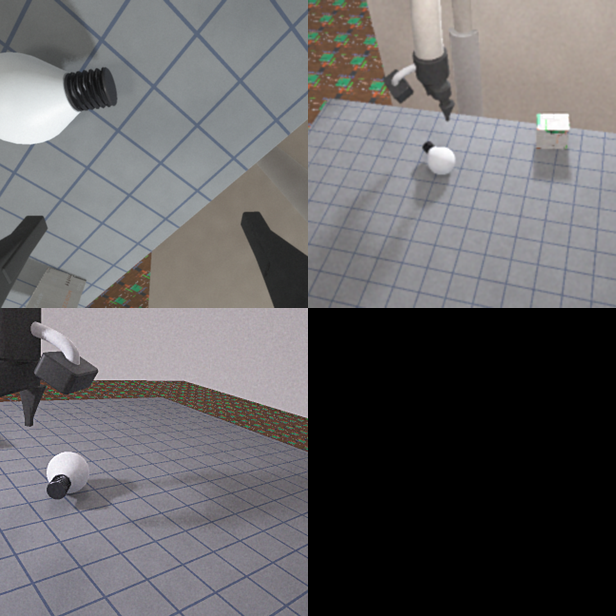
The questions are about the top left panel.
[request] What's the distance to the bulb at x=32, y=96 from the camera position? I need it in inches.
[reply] 4.8 in.
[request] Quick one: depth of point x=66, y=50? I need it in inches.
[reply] 6.2 in.
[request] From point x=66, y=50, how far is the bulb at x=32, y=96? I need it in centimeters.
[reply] 5.7 cm.
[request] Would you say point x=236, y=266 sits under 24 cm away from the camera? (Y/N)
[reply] N.
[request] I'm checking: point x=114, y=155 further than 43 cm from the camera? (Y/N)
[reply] N.
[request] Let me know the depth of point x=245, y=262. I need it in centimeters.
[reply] 50.7 cm.
